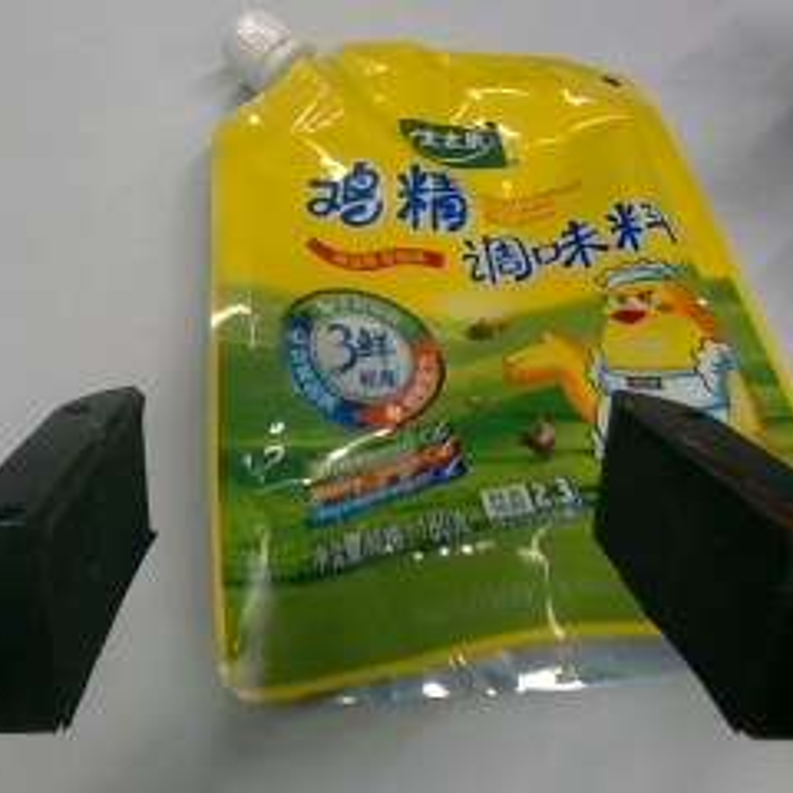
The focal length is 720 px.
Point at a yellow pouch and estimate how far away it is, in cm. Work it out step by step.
Position in the image: (477, 275)
Endpoints: (213, 371), (778, 371)
Size in pixels = 778 − 213 = 565 px
Physical size ≈ 14.3 cm
Distance from the camera = focal length × physical size ÷ size in pixels = 720 × 14.3 ÷ 565 = 18.2 cm
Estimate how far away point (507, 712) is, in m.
0.16
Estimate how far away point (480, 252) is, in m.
0.20
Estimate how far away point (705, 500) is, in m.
0.08
